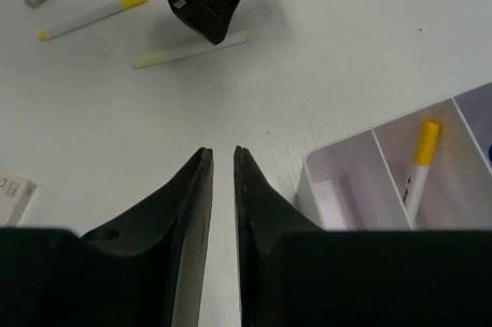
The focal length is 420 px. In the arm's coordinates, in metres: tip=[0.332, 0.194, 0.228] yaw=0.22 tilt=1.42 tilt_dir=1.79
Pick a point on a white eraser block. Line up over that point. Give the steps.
White eraser block: pixel (2, 207)
Where the gripper would land: (235, 270)
Error right in the picture: about -0.193 m
Error up in the picture: about 0.046 m
Picture right, in the arm's axes = (cos(yaw), sin(yaw)) = (cos(0.22), sin(0.22)) = (0.976, 0.218)
Picture up, in the arm's axes = (-sin(yaw), cos(yaw)) = (-0.218, 0.976)
Move = error right * picture right + error up * picture up = -0.193 * (0.976, 0.218) + 0.046 * (-0.218, 0.976) = (-0.198, 0.003) m
Goal = tip + move = (0.332, 0.194) + (-0.198, 0.003) = (0.134, 0.197) m
Length of the move = sqrt((-0.198)^2 + 0.003^2) = 0.198 m
Lined up to begin with (within 0.02 m)? 0.198 >= 0.02, so no
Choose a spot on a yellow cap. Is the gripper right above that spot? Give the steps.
Yellow cap: pixel (431, 129)
Where the gripper would land: (235, 270)
Error right in the picture: about 0.136 m
Error up in the picture: about 0.075 m
Picture right, in the arm's axes = (cos(yaw), sin(yaw)) = (cos(0.22), sin(0.22)) = (0.976, 0.218)
Picture up, in the arm's axes = (-sin(yaw), cos(yaw)) = (-0.218, 0.976)
Move = error right * picture right + error up * picture up = 0.136 * (0.976, 0.218) + 0.075 * (-0.218, 0.976) = (0.116, 0.103) m
Goal = tip + move = (0.332, 0.194) + (0.116, 0.103) = (0.448, 0.297) m
Length of the move = sqrt(0.116^2 + 0.103^2) = 0.155 m
Lined up (within 0.02 m)? 0.155 >= 0.02, so no
